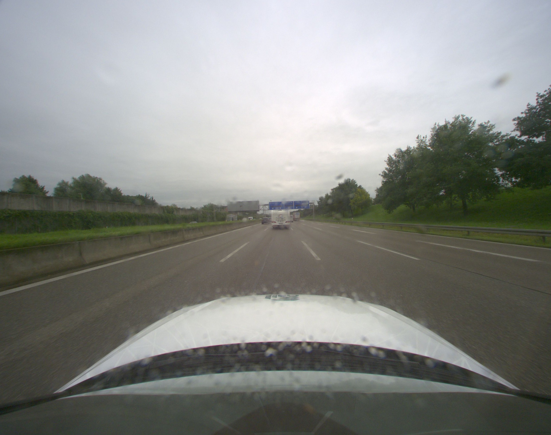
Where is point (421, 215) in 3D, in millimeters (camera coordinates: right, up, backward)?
(25287, 66, -36759)

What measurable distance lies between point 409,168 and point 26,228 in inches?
2318

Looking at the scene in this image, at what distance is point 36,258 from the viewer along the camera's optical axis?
18.3 ft

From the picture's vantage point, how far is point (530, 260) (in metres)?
6.89

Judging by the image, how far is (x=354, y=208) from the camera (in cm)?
7408

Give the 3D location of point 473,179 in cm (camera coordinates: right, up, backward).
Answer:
(2421, 455, -2575)

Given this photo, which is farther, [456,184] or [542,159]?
[456,184]

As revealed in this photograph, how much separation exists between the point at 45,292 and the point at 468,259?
11925 mm

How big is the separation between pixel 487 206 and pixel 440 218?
519 cm

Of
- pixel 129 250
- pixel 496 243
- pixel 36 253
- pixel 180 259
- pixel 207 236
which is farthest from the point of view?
pixel 207 236

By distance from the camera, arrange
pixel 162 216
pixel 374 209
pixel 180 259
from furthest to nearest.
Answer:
1. pixel 374 209
2. pixel 162 216
3. pixel 180 259

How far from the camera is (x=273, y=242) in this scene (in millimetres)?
12922

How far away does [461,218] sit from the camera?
2724 cm

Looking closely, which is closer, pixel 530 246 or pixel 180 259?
pixel 180 259

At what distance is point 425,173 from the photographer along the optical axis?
90.9 feet

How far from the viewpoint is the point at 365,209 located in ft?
244

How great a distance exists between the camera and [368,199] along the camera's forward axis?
63.4m

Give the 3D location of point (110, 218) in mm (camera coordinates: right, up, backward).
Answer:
(-34638, -518, -42391)

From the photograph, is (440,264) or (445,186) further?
(445,186)

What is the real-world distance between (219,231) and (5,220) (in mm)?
29573

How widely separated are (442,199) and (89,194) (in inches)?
3086

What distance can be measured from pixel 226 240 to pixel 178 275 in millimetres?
8706

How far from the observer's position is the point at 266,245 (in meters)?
11.6
